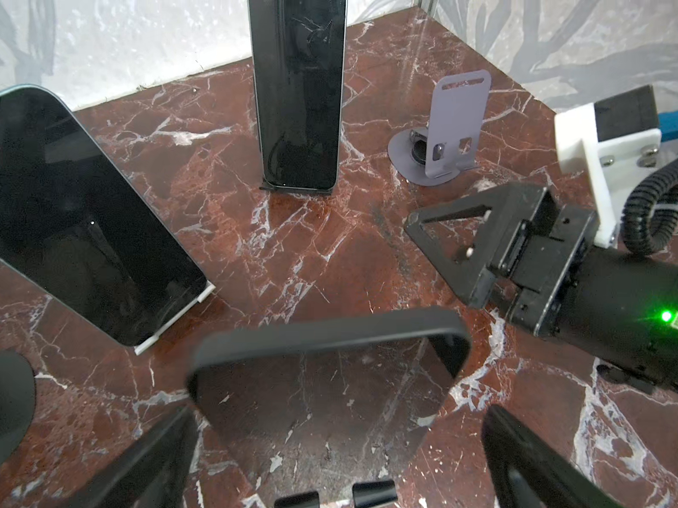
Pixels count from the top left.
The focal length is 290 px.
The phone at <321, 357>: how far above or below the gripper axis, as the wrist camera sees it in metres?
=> up by 0.037 m
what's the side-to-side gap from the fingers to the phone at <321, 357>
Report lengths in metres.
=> left by 0.004 m
